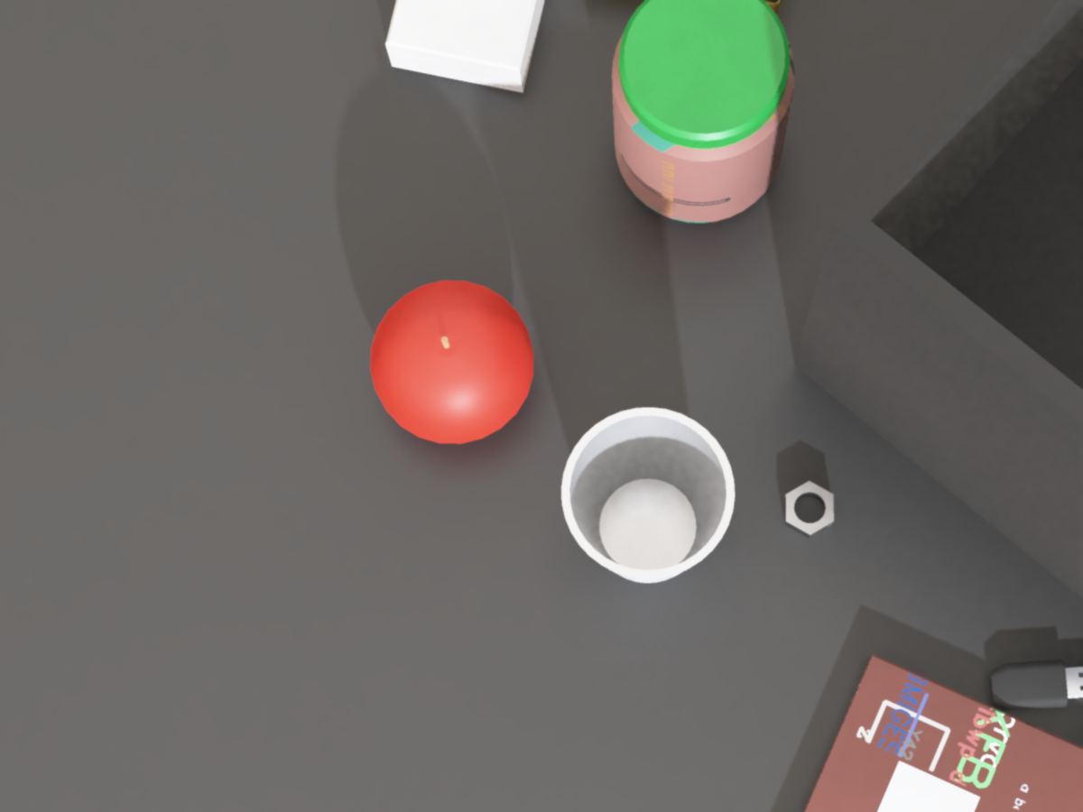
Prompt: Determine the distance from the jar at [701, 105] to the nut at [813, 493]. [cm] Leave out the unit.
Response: 17.4

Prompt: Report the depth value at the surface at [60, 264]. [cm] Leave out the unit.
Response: 107.4

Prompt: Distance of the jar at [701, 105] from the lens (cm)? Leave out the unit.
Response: 95.7

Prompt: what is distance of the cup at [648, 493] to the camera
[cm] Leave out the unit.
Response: 104.1

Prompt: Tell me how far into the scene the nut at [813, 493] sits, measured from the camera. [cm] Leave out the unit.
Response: 103.2

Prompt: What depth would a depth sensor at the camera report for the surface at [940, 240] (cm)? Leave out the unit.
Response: 105.8

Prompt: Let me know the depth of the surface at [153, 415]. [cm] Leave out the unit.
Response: 106.0

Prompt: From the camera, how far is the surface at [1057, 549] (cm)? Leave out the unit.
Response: 98.9

